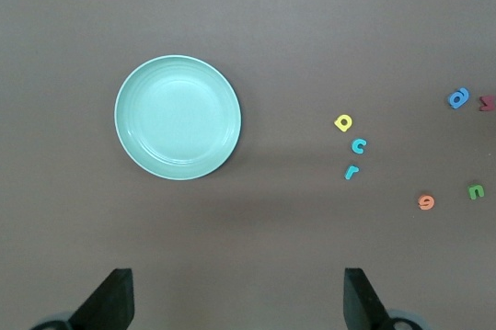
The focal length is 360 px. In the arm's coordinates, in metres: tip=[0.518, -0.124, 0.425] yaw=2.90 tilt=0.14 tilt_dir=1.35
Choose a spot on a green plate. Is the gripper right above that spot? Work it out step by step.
Green plate: pixel (177, 108)
Where the gripper would land: (254, 119)
Offset right in the picture ≈ -0.124 m
Offset up in the picture ≈ 0.022 m
Picture right, in the arm's axes = (cos(yaw), sin(yaw)) = (cos(2.90), sin(2.90)) = (-0.971, 0.239)
Picture up, in the arm's axes = (-sin(yaw), cos(yaw)) = (-0.239, -0.971)
Move = offset right × picture right + offset up × picture up = -0.124 × (-0.971, 0.239) + 0.022 × (-0.239, -0.971) = (0.115, -0.051) m
Target = tip + move = (0.518, -0.124) + (0.115, -0.051) = (0.633, -0.175) m
Length of the move = √(0.115² + (-0.051)²) = 0.126 m
Lined up (within 0.02 m)? 0.126 ≥ 0.02, so no
